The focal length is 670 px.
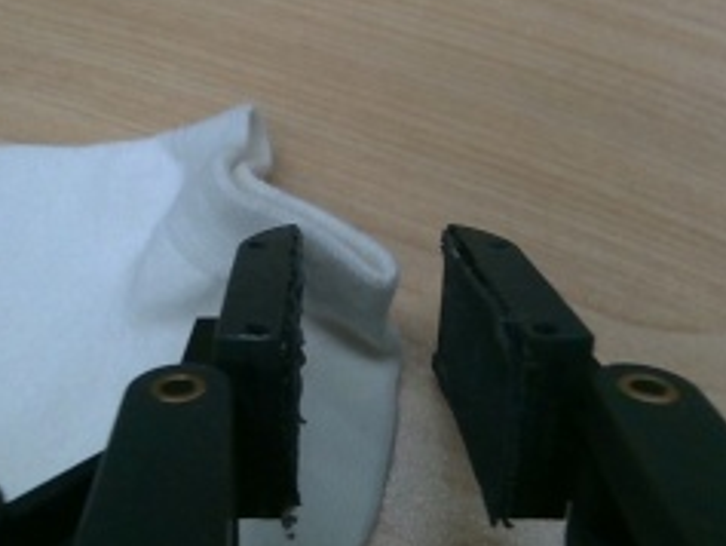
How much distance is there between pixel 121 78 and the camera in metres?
0.146

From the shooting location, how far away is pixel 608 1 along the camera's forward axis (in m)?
0.154

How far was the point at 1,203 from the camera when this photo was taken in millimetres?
126

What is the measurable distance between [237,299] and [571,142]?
0.283 feet

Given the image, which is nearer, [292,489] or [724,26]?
[292,489]

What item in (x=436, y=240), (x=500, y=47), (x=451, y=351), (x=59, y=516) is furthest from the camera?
(x=500, y=47)

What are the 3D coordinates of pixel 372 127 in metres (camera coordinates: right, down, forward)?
(0.002, -0.030, 0.138)

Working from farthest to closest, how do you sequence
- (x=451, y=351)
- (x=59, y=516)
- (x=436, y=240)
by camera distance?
1. (x=436, y=240)
2. (x=451, y=351)
3. (x=59, y=516)

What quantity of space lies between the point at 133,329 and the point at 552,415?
6.0cm

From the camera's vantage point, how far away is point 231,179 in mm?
104

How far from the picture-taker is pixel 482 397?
0.272 ft

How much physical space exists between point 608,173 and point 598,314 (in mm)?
31

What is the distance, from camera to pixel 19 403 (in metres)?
0.093

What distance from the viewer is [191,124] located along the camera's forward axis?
13.9 cm

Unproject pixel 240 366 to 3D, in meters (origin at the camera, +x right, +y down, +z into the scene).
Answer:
(-0.013, 0.010, 0.071)

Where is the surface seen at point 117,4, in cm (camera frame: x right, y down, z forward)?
(-6.1, -6.6, 15.7)

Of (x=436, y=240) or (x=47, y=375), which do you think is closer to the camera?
(x=47, y=375)

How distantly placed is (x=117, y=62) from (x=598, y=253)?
0.367 feet

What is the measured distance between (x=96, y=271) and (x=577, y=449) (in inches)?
2.93

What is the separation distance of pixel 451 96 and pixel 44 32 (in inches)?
3.91

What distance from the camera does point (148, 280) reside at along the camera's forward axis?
0.101m

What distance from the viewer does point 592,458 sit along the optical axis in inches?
2.83
